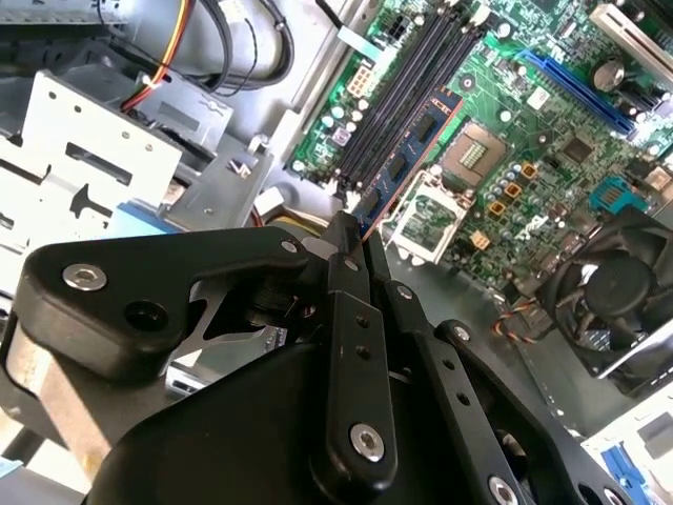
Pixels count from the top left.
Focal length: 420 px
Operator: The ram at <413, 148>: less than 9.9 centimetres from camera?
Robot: no
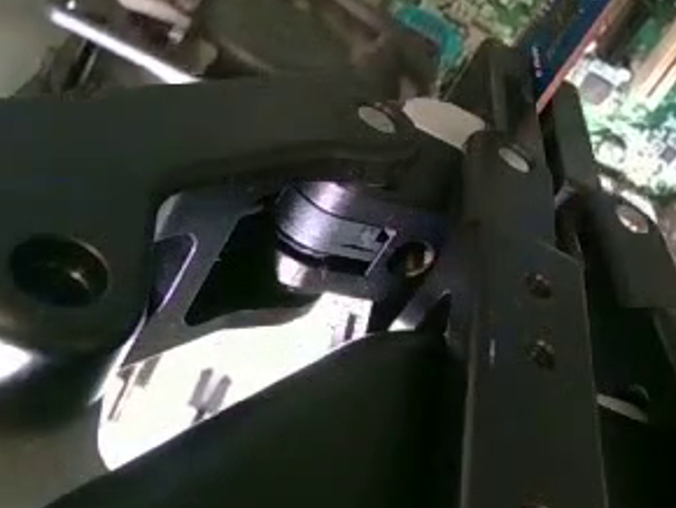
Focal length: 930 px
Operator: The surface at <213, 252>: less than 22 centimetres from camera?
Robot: yes
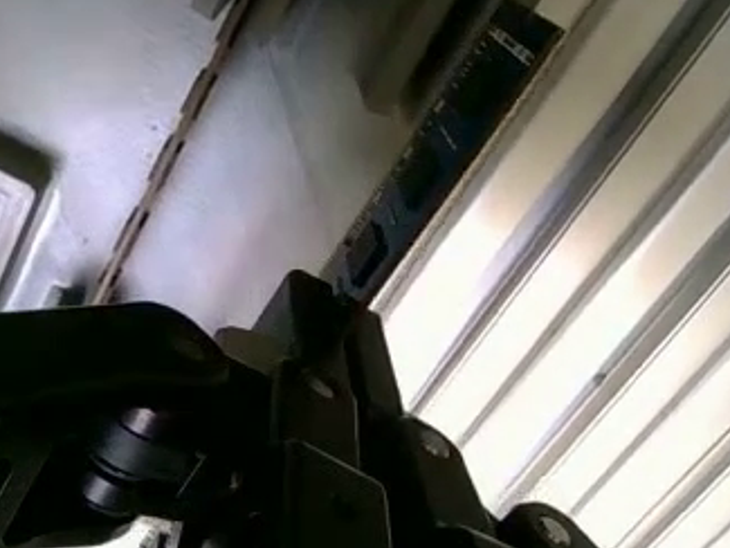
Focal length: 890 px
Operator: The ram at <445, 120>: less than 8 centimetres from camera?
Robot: no
